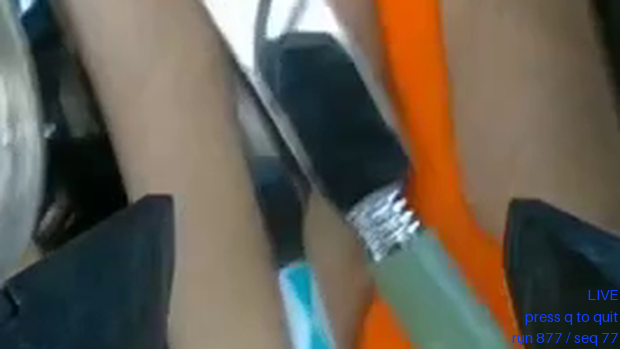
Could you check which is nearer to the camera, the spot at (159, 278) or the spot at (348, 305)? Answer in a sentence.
The nearer one is the spot at (159, 278).
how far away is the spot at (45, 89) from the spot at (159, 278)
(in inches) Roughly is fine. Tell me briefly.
2 inches
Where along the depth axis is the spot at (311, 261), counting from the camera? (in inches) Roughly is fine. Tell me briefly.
Roughly 6 inches.
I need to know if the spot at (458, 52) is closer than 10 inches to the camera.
yes
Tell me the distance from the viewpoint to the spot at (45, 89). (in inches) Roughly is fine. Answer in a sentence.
I'd estimate 5 inches.
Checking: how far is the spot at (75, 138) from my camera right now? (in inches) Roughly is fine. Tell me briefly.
5 inches.
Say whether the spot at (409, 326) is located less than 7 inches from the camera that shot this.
yes
